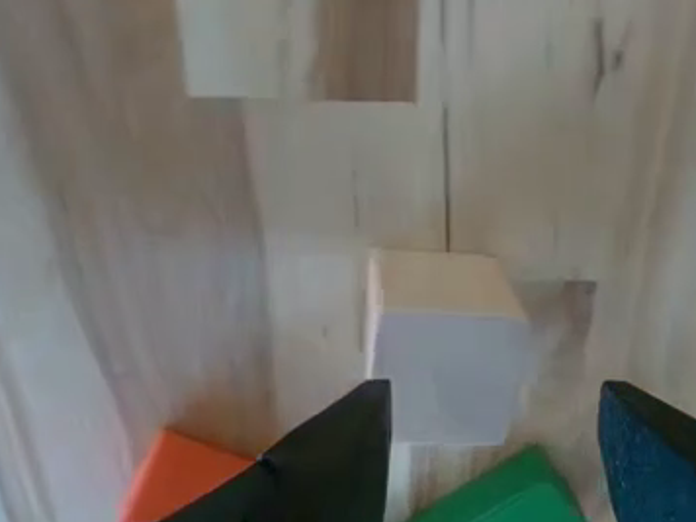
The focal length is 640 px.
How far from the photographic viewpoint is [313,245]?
0.14m

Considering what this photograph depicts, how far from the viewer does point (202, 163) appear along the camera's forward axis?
13.5cm

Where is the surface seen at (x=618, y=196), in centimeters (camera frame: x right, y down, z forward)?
(6.1, -1.5, 13.6)

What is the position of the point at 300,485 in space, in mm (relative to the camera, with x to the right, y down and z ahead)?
(-5, 24, 68)

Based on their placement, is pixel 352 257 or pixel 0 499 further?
pixel 0 499

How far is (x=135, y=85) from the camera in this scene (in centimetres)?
12.9

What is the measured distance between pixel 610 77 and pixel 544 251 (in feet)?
0.13

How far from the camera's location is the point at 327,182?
0.14 metres

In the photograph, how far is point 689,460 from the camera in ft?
0.23

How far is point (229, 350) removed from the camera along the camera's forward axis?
5.90 inches

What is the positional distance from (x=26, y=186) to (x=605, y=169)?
11.9cm

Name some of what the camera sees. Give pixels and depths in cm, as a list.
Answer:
- red block [186, 478]: 14.8 cm
- pale wood cube [444, 343]: 11.5 cm

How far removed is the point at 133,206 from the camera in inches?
5.43

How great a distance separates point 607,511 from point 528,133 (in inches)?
4.43

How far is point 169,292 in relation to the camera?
0.474 feet

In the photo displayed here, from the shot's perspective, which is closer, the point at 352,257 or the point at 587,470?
the point at 352,257

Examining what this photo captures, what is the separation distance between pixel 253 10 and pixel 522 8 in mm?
51
